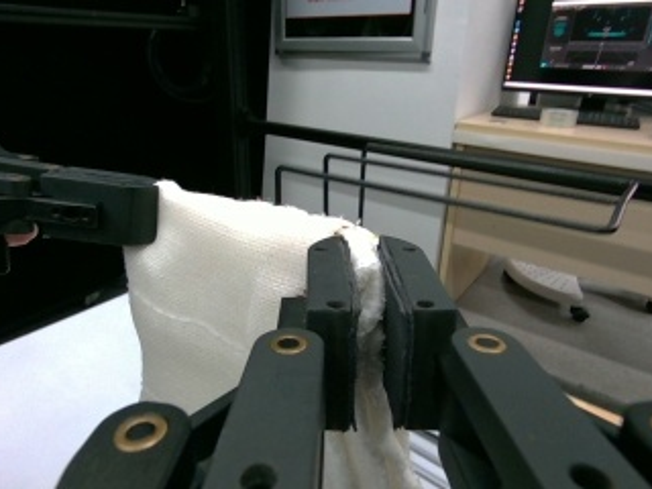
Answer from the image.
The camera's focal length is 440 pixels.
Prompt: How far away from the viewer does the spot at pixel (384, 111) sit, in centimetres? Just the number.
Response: 152.0

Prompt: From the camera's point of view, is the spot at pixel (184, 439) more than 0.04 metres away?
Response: Yes

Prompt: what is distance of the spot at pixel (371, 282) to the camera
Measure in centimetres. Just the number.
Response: 9.8

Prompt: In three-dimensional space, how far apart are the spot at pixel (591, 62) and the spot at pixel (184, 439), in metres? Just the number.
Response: 1.810

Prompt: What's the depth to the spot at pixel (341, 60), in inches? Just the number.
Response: 61.3

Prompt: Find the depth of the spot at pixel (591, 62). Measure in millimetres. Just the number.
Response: 1482

